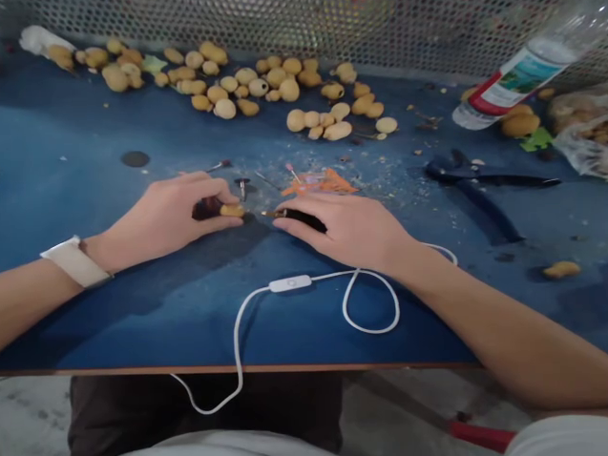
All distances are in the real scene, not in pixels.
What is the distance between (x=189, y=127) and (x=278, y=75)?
16.9cm

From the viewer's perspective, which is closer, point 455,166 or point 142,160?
point 142,160

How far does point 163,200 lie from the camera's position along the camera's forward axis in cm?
24.8

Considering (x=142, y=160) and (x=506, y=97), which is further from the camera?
(x=506, y=97)

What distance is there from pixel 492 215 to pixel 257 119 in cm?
36.1

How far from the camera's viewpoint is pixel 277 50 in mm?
491

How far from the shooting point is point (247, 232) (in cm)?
32.8

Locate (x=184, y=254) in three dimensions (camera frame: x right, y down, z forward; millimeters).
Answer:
(-125, 36, 290)

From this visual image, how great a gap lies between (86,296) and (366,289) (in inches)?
11.20

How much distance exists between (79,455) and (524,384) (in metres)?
0.589

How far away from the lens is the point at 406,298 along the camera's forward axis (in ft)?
1.101

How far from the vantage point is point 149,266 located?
27.3cm

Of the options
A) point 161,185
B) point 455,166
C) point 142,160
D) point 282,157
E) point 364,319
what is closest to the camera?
point 161,185

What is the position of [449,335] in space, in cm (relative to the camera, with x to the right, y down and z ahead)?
(14.9, 15.1, 32.9)

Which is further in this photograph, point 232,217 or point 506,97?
point 506,97

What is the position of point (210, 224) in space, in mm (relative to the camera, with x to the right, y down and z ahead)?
(-96, -5, 295)

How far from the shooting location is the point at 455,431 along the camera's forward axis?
107.1cm

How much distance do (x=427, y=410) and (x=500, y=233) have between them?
1080 mm

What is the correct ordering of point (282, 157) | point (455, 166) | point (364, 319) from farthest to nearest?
point (455, 166)
point (282, 157)
point (364, 319)

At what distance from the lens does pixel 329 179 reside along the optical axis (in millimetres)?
404

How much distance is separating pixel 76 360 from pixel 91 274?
0.362 ft

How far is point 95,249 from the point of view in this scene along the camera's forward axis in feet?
0.720

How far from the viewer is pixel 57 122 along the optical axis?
1.131 ft
